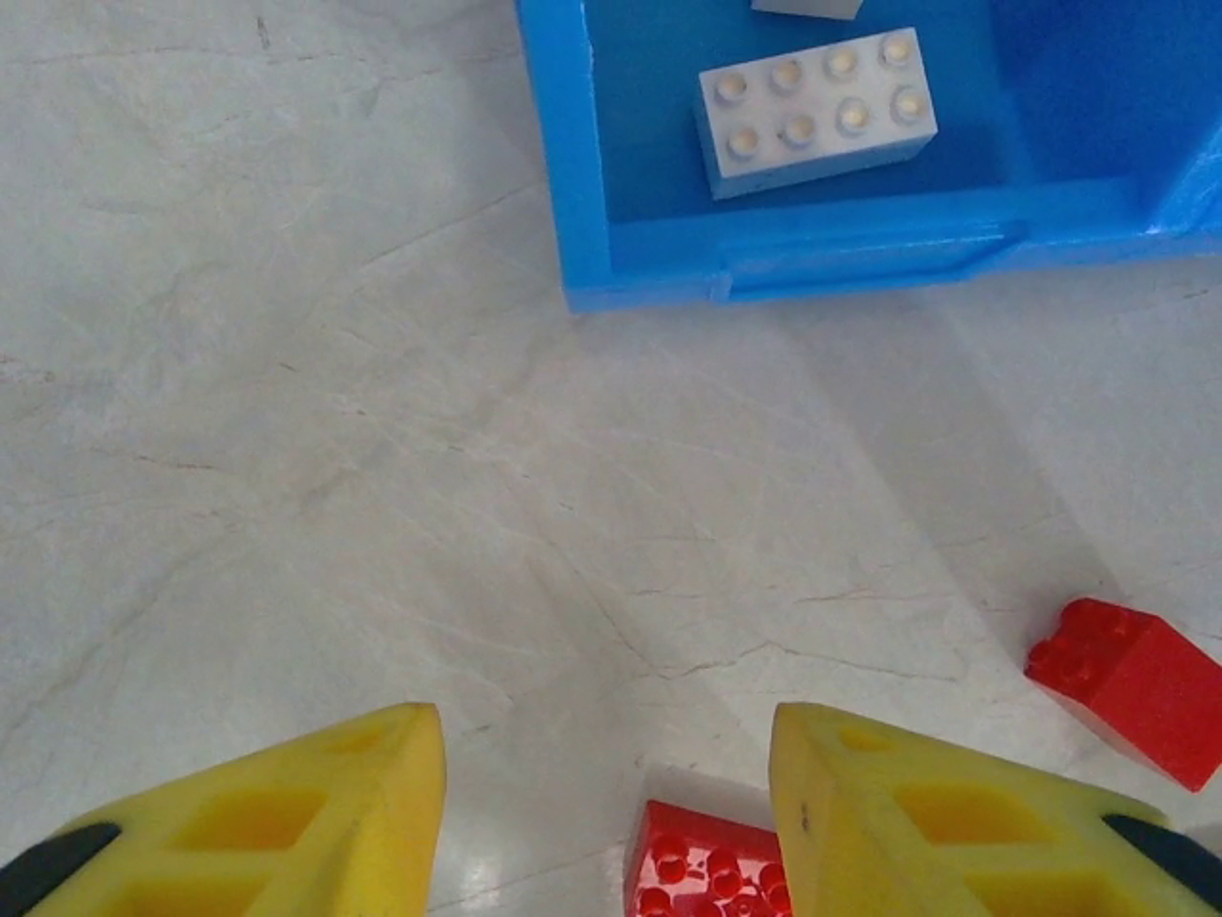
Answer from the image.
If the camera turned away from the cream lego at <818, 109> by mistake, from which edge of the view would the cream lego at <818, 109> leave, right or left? Right
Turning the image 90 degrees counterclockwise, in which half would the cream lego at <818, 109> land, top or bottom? Top
